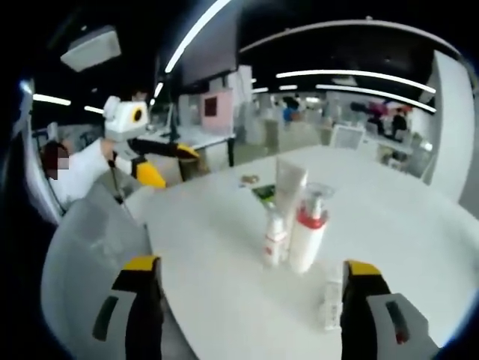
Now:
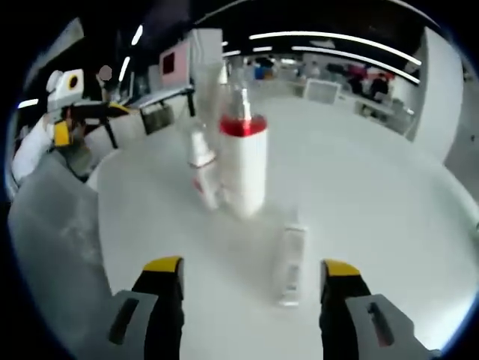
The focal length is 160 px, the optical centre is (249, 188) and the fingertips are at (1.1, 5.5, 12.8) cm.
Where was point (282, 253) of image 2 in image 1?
[325, 299]
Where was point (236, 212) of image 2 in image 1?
[292, 268]
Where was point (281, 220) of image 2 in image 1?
[324, 275]
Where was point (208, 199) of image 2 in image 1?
[274, 259]
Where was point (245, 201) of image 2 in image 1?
[303, 263]
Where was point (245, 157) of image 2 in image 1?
[312, 240]
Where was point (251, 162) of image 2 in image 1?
[315, 242]
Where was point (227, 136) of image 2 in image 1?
[303, 226]
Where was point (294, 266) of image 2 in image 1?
[333, 306]
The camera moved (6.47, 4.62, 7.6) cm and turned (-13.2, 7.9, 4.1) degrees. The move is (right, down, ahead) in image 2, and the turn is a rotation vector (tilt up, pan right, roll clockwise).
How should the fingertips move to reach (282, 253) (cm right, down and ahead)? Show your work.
Match in image 1: (325, 299)
Lens distortion: too large to triangulate
Depth ≈ 14.9 cm
Right of the camera ≈ 3.3 cm
Down from the camera ≈ 6.6 cm
Offset = (right, down, depth) − fingertips = (3.3, 6.6, 14.9) − (1.1, 5.5, 12.8) = (2.2, 1.1, 2.1) cm
Between the fingers? no
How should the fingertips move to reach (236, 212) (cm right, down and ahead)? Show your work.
Match in image 1: (292, 268)
Lens distortion: too large to triangulate
Depth ≈ 21.2 cm
Right of the camera = (x − centre x) × depth / focal length = (236 − 249) × 21.2 / 160 = -1.7 cm
Down from the camera = (y − centre y) × depth / focal length = (212 − 188) × 21.2 / 160 = 3.2 cm
Offset = (right, down, depth) − fingertips = (-1.7, 3.2, 21.2) − (1.1, 5.5, 12.8) = (-2.8, -2.3, 8.4) cm
Between the fingers? no
